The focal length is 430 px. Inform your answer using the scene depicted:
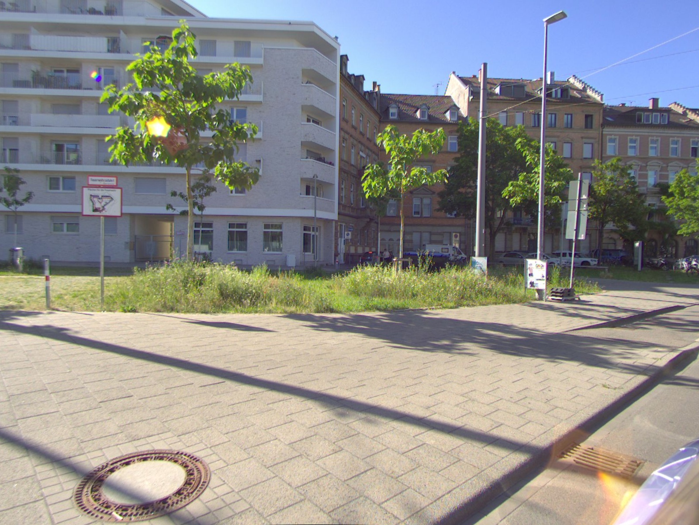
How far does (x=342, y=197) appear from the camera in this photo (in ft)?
128

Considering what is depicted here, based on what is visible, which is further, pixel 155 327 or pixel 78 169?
pixel 78 169

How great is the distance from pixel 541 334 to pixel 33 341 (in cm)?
791

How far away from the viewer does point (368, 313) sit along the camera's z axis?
9.08 m

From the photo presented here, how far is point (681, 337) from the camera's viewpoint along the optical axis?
8777 millimetres

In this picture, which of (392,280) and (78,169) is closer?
(392,280)

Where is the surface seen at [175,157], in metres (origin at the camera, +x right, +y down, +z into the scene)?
(-4.07, -2.37, 9.85)

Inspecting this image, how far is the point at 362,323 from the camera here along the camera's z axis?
8053 mm

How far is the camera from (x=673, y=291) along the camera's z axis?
1883 centimetres

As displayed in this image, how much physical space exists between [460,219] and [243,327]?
153 ft

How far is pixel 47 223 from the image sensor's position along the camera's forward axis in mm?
32484

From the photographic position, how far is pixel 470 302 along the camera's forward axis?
11643 millimetres

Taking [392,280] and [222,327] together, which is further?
[392,280]

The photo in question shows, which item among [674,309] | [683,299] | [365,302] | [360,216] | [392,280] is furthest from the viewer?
[360,216]

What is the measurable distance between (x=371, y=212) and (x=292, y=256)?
1240cm

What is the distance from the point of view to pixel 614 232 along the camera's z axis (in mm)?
53247

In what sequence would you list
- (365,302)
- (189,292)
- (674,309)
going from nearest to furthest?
(189,292), (365,302), (674,309)

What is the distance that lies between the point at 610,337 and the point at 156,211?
3187 centimetres

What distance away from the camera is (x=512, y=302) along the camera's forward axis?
1232cm

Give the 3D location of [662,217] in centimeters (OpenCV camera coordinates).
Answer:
(3683, -511, 5384)

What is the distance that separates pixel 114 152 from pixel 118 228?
2550 cm

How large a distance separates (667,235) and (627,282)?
3889 centimetres

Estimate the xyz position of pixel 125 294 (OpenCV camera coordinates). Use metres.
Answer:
(-4.95, 0.68, 9.27)
